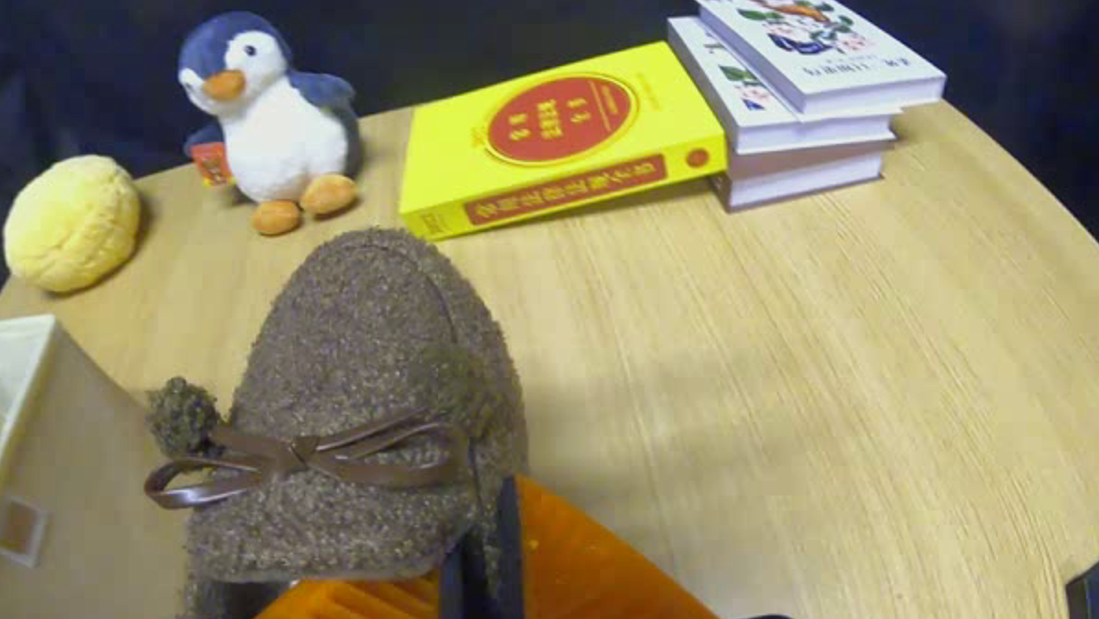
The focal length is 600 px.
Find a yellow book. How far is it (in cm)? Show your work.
Pixel: (560, 139)
Edges: (404, 179), (707, 101)
Size in pixels = sqrt((707 - 404)**2 + (179 - 101)**2) = 313 px
Real size ~ 26.1 cm
Distance from the camera = focal length * real size / size in pixels = 600 * 26.1 / 313 = 50.0 cm
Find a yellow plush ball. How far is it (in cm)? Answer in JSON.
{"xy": [72, 225], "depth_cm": 49.7}
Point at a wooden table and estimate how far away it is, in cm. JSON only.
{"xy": [855, 382], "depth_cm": 31.3}
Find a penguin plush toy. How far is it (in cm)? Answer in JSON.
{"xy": [266, 120], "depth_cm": 50.6}
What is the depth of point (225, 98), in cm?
47.6
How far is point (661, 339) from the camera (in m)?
0.38
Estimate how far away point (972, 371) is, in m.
0.29
